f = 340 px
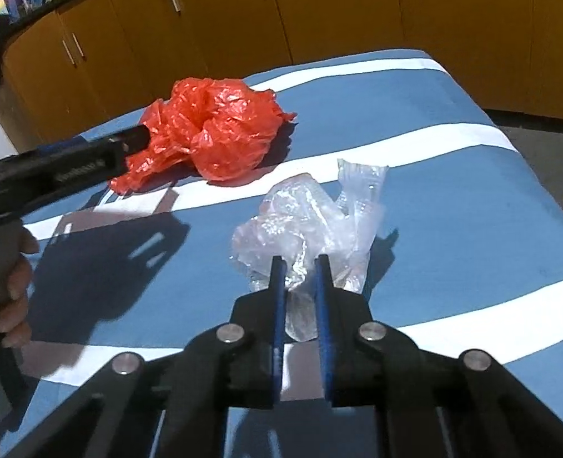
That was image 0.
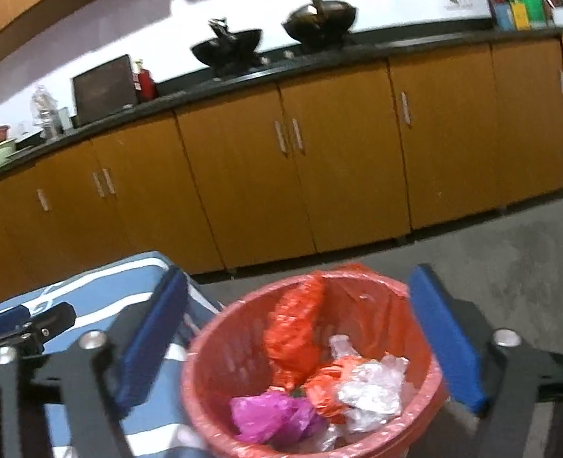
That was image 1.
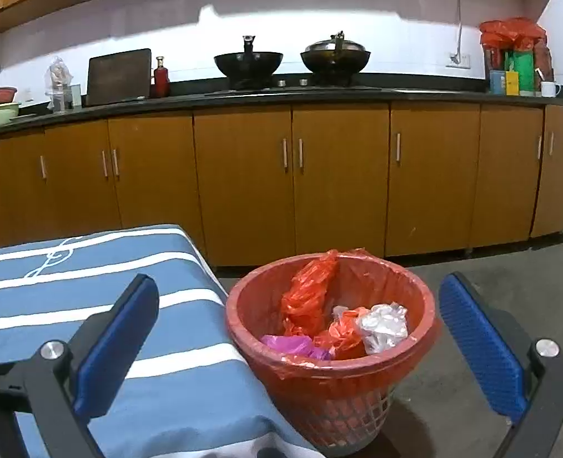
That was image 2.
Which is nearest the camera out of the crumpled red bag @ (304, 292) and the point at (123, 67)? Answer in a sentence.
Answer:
From the camera's viewpoint, the closer of the crumpled red bag @ (304, 292) and the point at (123, 67) is the crumpled red bag @ (304, 292).
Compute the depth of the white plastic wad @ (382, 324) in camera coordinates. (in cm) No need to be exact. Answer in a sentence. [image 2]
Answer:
Looking through the camera, the white plastic wad @ (382, 324) is about 37 cm away.
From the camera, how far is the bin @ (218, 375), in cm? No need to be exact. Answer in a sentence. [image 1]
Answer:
Relative to the camera, the bin @ (218, 375) sits at a depth of 38 cm.
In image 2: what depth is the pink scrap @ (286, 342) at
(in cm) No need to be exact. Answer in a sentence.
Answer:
In camera coordinates, the pink scrap @ (286, 342) has a depth of 40 cm.
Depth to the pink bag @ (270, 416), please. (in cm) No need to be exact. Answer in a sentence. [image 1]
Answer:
The pink bag @ (270, 416) appears at a camera distance of 29 cm.
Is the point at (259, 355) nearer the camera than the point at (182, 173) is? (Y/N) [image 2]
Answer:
Y.
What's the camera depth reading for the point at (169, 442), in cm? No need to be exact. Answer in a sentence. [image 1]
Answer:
From where the picture was taken, the point at (169, 442) is about 25 cm away.
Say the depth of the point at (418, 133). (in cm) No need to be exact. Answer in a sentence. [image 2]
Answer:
From the lens, the point at (418, 133) is about 120 cm away.
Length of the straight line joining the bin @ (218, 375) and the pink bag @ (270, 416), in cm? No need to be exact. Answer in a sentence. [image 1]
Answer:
Going straight from the bin @ (218, 375) to the pink bag @ (270, 416) covers 11 cm.
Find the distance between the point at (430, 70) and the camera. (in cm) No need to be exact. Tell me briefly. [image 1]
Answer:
The point at (430, 70) is at a depth of 97 cm.
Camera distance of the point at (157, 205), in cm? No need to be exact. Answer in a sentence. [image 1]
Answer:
Along the camera's viewing axis, the point at (157, 205) is 125 cm out.
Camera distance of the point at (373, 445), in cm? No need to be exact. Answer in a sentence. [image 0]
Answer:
The distance between the lens and the point at (373, 445) is 11 cm.
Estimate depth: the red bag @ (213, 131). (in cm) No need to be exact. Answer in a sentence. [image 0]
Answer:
The picture puts the red bag @ (213, 131) at a depth of 22 cm.
